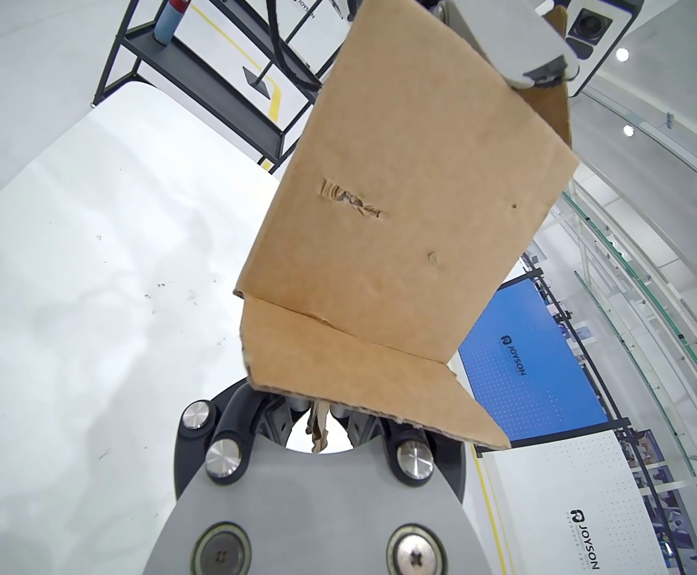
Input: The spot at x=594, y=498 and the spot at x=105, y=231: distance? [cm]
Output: approx. 295.9 centimetres
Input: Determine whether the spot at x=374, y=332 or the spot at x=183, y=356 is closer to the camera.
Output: the spot at x=374, y=332
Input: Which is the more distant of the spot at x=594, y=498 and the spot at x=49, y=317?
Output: the spot at x=594, y=498
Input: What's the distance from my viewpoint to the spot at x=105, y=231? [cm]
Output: approx. 27.5 centimetres
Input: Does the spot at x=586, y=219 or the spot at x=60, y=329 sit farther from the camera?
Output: the spot at x=586, y=219
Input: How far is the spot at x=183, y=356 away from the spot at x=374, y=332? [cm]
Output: approx. 25.9 centimetres
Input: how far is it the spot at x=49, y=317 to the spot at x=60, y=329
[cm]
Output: approx. 1.3 centimetres
